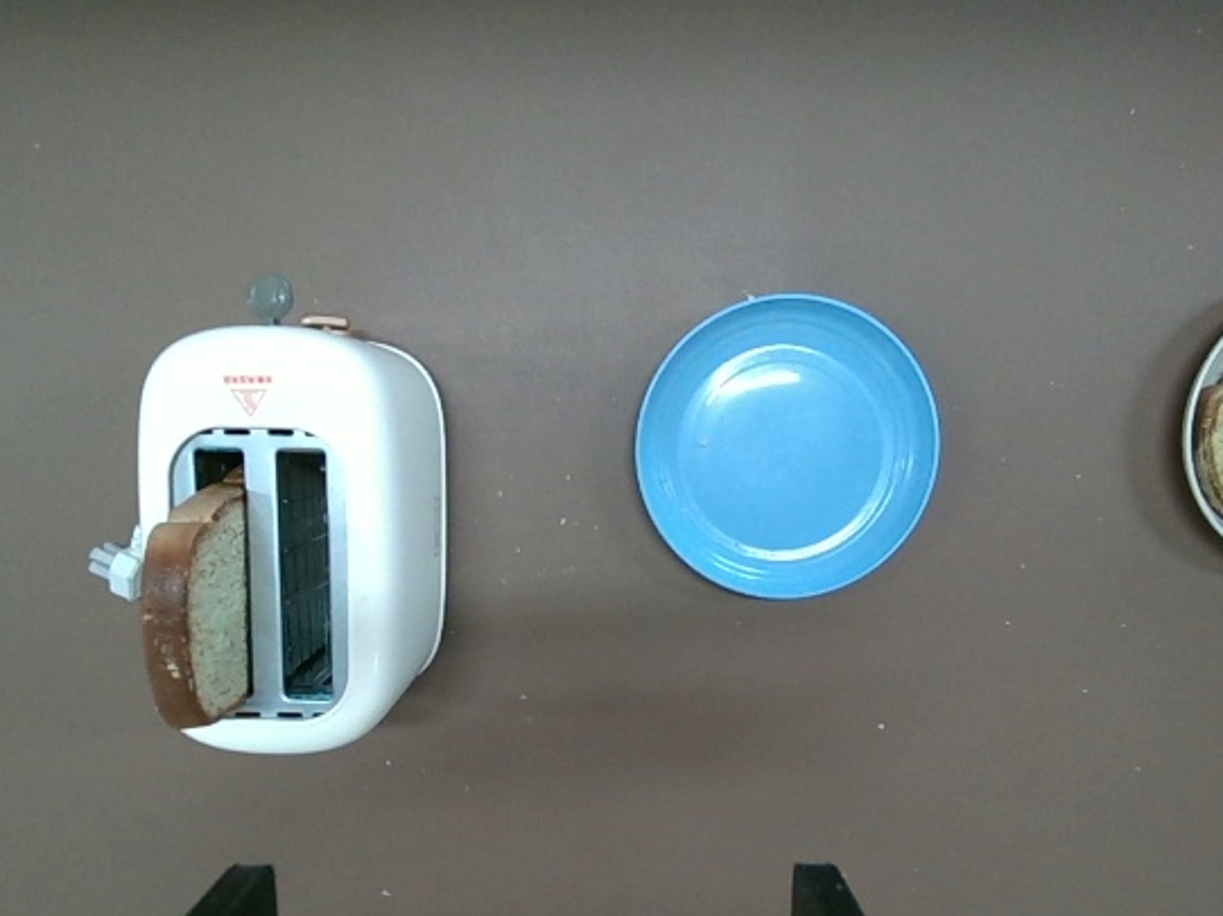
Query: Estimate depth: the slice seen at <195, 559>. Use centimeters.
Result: 38.1 centimetres
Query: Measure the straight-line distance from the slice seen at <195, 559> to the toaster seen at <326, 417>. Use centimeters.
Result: 9.6 centimetres
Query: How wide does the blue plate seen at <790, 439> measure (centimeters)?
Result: 19.7 centimetres
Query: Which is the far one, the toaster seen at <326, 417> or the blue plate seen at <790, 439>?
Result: the blue plate
